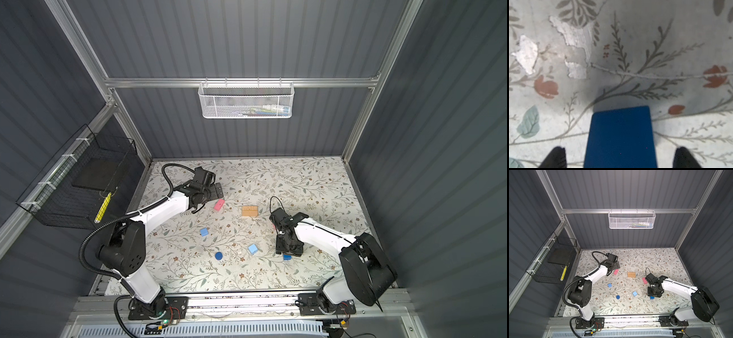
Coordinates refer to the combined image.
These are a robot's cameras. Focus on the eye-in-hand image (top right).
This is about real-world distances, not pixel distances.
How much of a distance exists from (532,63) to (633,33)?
4.9cm

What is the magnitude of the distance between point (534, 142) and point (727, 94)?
0.353ft

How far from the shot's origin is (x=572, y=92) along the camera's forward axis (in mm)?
109

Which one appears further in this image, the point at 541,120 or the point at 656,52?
the point at 541,120

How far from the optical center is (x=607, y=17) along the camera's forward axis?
0.085m

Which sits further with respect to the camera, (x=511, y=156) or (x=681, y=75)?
(x=511, y=156)

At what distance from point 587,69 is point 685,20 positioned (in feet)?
0.162

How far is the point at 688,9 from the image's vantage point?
0.270 feet

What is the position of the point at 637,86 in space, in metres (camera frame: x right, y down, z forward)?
(0.008, 0.001, 0.106)

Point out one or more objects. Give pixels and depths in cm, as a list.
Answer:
- dark blue cube [622,167]: 9.2 cm

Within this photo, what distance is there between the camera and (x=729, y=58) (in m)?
0.095

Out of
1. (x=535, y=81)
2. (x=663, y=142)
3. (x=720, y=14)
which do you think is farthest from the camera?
(x=663, y=142)

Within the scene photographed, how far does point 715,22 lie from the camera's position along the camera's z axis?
8.5cm

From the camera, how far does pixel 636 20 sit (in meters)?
0.086

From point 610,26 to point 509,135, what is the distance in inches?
3.37

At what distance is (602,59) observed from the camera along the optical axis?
0.319ft

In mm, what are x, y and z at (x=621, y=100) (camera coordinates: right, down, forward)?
(0, 7, 111)

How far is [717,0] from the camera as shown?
0.262ft
